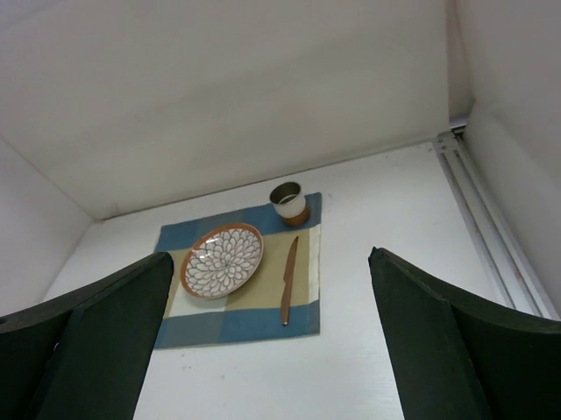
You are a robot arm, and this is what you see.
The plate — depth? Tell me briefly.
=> Maybe 80.5cm.
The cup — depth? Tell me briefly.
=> Maybe 79.4cm.
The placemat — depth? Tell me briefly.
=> Maybe 67.8cm.
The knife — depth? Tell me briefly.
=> Maybe 73.7cm.
